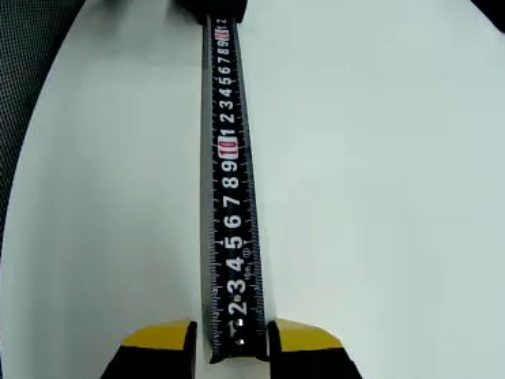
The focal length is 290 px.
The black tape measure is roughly 2.4 centimeters across.
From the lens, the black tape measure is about 12.2 centimeters away.
